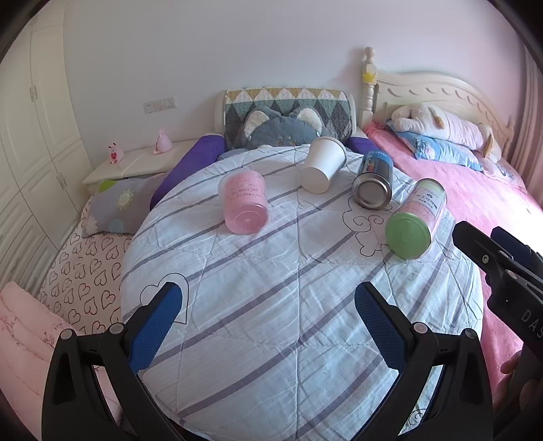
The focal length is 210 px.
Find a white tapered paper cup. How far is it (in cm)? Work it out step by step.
Location: (322, 165)
Opposite edges: (305, 157), (337, 172)
Apparent span = √((337 - 305)² + (172 - 157)²) = 35 px
Real span ≈ 5.6 cm
Distance from the camera = focal length · real span / apparent span = 210 · 5.6 / 35 = 33.6 cm
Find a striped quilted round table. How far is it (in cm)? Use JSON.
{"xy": [271, 305], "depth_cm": 19.6}
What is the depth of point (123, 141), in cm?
125.0
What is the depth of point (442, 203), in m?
0.22
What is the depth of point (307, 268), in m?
0.23
